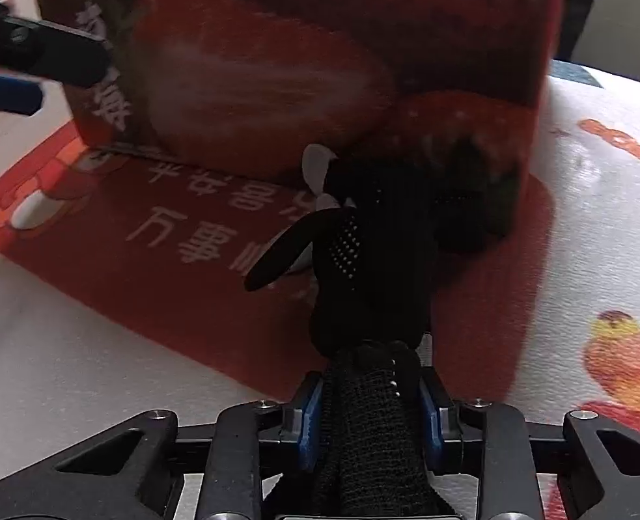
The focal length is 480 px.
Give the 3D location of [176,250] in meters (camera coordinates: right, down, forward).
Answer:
(-0.073, -0.005, 0.242)

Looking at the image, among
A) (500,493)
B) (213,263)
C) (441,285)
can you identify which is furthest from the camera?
(213,263)

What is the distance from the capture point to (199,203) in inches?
10.54

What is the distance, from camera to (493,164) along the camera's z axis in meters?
0.189

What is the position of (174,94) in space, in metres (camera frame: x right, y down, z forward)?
(-0.081, -0.090, 0.249)

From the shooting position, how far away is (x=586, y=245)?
0.692 ft

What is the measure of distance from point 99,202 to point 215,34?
0.134m

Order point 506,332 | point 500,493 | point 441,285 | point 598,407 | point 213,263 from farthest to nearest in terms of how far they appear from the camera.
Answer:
point 213,263 > point 441,285 > point 506,332 > point 598,407 > point 500,493

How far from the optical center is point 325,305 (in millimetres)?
164

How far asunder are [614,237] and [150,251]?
0.776 ft

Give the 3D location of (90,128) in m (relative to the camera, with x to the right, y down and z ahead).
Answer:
(-0.164, -0.092, 0.310)

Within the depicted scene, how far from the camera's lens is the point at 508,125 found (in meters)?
0.174

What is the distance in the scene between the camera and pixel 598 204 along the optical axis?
0.231 m

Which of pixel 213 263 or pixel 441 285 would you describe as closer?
pixel 441 285

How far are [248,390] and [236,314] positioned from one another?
0.128 ft

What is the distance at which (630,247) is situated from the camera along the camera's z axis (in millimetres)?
207

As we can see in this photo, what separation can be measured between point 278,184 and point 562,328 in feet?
0.527

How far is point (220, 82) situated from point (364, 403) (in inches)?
6.92

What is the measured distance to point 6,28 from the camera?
0.122 meters

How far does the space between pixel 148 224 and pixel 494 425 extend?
225mm

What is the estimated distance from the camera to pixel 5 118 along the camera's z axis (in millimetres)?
420

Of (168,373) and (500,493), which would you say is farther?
(168,373)
